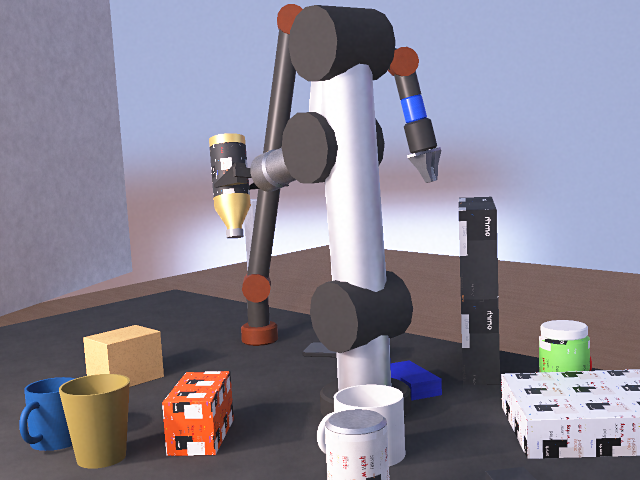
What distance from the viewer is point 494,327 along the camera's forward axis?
130.9 centimetres

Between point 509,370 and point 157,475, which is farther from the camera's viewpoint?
point 509,370

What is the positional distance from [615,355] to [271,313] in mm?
2442

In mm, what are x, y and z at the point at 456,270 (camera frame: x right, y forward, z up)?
(1012, 6067, -226)

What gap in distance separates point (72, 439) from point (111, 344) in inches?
12.27

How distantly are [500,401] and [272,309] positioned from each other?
799 mm

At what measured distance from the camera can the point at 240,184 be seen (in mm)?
1402

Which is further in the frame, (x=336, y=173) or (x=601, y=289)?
(x=601, y=289)

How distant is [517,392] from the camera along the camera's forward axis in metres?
1.13

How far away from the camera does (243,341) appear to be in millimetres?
1642

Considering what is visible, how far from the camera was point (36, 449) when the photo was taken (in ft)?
3.77

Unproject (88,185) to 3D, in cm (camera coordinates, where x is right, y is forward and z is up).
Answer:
(-174.7, 617.7, 41.1)

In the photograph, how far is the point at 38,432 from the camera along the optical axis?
3.746 ft

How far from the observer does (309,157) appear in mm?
1170

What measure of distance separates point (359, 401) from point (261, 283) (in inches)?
21.72

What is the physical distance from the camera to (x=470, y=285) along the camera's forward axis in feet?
4.28

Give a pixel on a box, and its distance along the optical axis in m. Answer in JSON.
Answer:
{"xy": [479, 291], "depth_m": 1.304}

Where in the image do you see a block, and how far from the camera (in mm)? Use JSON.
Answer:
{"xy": [417, 379], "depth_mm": 1286}
